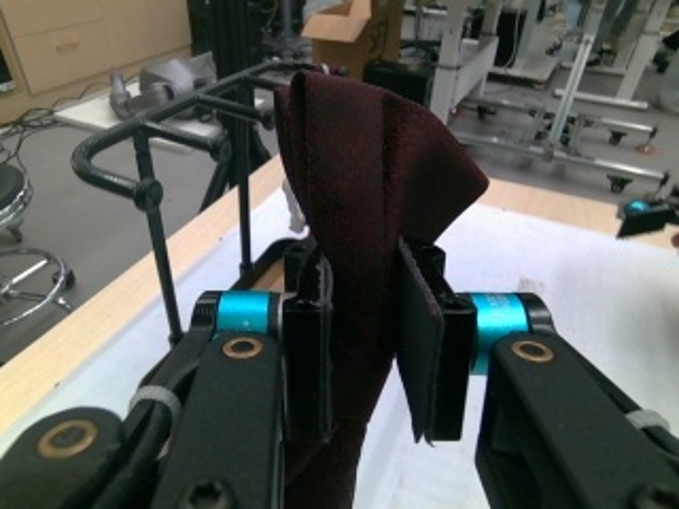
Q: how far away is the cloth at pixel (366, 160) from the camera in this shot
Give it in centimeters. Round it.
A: 8 centimeters
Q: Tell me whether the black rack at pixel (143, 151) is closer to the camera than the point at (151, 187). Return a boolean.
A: false
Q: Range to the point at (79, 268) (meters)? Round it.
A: 1.39 meters
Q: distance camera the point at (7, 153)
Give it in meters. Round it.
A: 1.99 meters
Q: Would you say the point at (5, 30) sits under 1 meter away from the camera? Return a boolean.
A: false
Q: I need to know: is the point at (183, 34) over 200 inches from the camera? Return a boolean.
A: false
